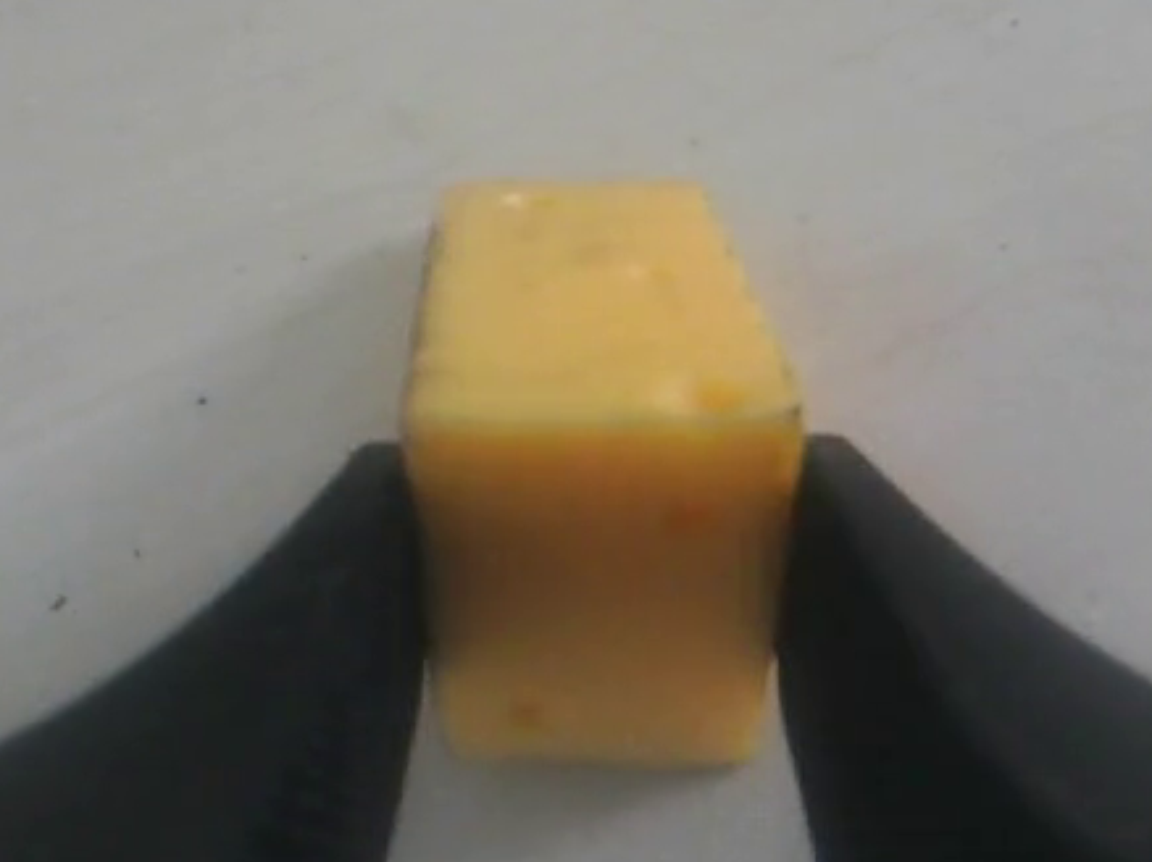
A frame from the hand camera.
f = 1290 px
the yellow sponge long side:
63 millimeters
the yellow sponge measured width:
33 millimeters
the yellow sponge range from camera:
107 millimeters
